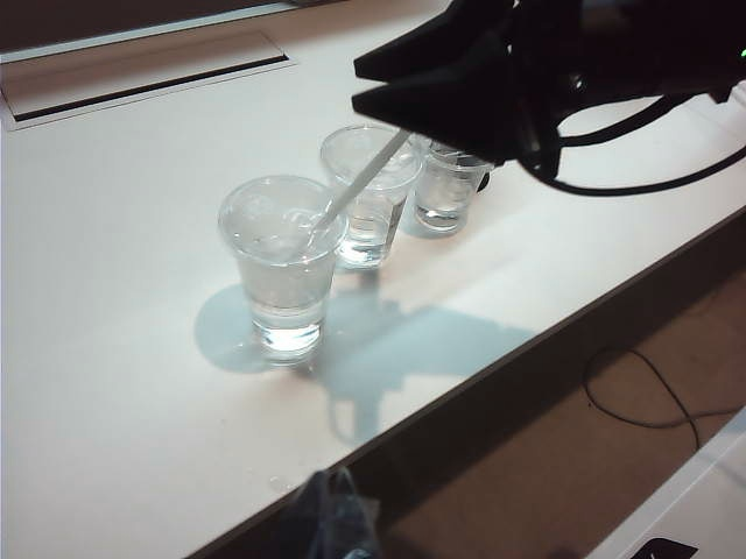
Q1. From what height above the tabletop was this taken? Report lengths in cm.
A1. 43.2

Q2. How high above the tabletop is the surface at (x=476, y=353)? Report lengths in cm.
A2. 0.0

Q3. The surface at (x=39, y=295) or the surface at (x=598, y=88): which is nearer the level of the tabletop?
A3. surface at (x=39, y=295)

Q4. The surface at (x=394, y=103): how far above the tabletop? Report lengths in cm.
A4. 27.2

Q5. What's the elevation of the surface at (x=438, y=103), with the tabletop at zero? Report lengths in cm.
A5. 27.9

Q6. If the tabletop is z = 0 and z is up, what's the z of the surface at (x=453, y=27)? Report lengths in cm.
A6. 29.2

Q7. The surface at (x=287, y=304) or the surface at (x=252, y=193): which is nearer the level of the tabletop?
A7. surface at (x=287, y=304)

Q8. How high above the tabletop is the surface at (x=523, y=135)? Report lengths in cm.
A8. 27.8

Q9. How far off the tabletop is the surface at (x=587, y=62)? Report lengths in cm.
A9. 30.5

